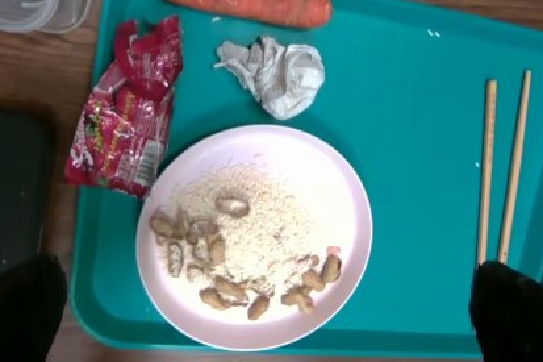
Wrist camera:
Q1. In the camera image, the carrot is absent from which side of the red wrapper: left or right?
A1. left

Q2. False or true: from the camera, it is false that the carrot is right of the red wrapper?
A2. false

